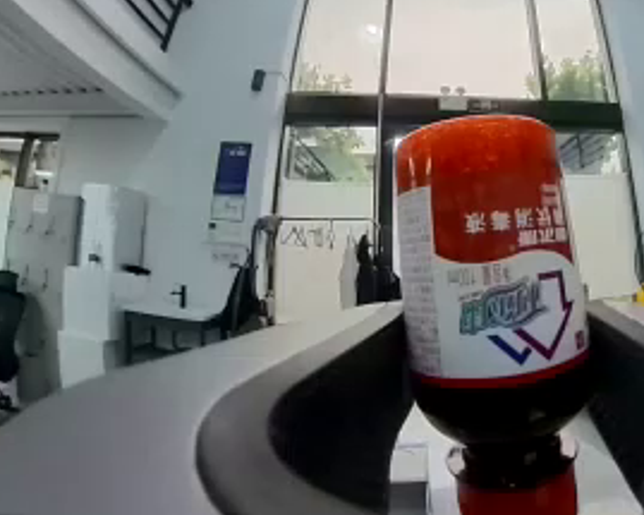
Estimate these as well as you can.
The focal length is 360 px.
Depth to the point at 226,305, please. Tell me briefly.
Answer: Somewhere near 315 centimeters.
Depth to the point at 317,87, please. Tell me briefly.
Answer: Somewhere near 345 centimeters.
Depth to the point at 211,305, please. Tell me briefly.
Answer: Somewhere near 331 centimeters.
